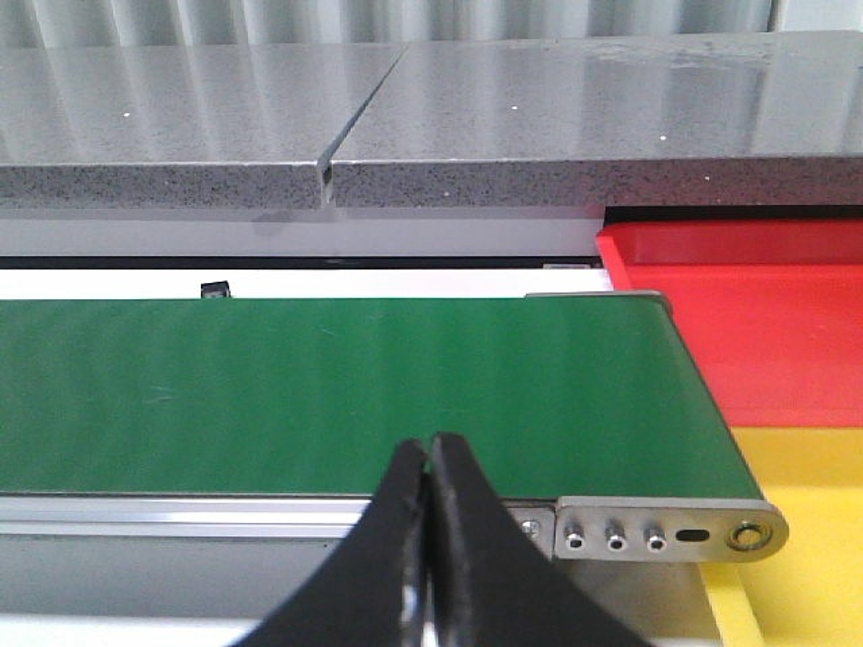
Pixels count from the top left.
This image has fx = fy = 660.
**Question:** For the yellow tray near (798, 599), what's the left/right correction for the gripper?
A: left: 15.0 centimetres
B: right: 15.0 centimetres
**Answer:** B

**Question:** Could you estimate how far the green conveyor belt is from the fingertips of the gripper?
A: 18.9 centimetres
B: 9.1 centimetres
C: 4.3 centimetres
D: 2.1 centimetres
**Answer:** A

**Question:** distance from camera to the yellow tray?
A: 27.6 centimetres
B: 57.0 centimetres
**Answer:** A

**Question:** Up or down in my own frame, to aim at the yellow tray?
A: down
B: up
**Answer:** A

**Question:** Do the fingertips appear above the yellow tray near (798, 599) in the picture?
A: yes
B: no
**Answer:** A

